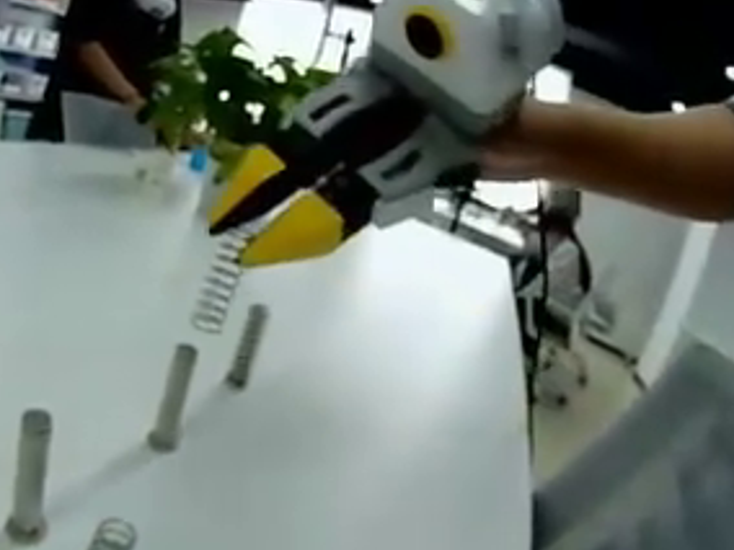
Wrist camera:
Query: From the camera, how far is point (386, 373), in mm? Answer in JSON.
Result: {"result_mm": 482}
Query: Depth of point (518, 473) from the viewer, in mm? Answer in JSON.
Result: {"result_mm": 389}
Query: Which is nearer to the camera, would you say: point (549, 543) or point (16, 125)? Answer in JSON.
Result: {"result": "point (549, 543)"}
Query: What's farther from the viewpoint: point (559, 517) or point (233, 71)? Answer in JSON.
Result: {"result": "point (233, 71)"}
Query: Find the distance between point (357, 194) and the camera. I need it in mm. Answer in JSON.
Result: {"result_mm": 249}
Query: Report the point-to-point distance between point (518, 473) and point (16, 125). I need it in mm. Answer in JSON.
Result: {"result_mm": 4450}
Query: Checking: how far is point (549, 543) from point (233, 71), in mm? Answer in JSON.
Result: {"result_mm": 837}
